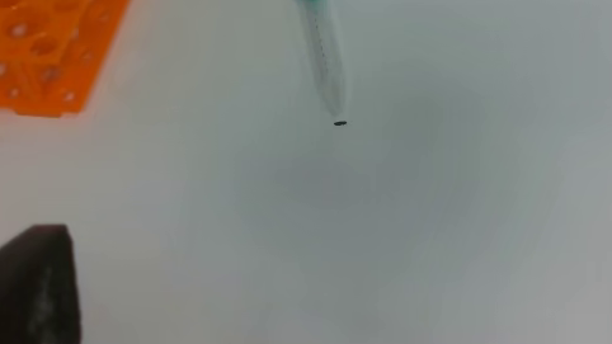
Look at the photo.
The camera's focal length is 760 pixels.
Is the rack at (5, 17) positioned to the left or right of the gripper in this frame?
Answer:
To bring the tool in line with the rack at (5, 17), nudge it left.
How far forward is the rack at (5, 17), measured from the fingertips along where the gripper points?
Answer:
The remaining forward travel before the fingers are even with the rack at (5, 17) is 0.349m.
